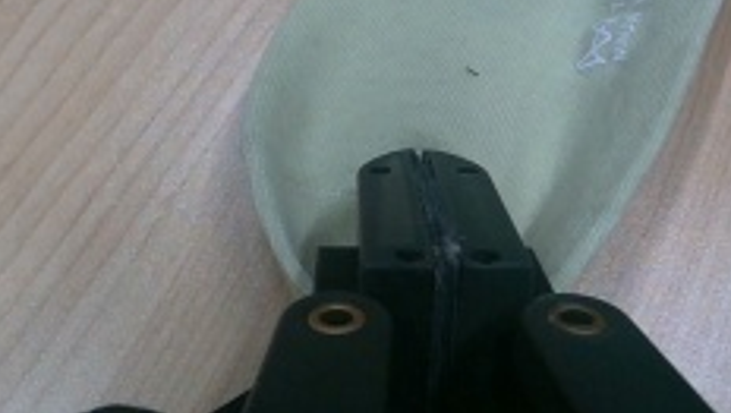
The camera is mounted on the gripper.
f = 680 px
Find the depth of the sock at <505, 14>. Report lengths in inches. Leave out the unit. 4.7
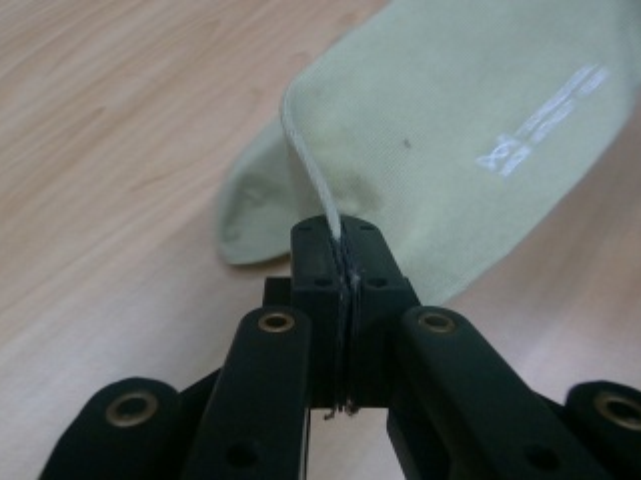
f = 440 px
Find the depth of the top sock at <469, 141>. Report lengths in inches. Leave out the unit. 4.3
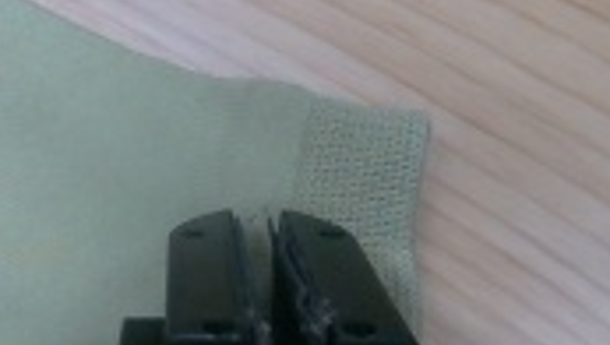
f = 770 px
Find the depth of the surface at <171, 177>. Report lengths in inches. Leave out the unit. 3.9
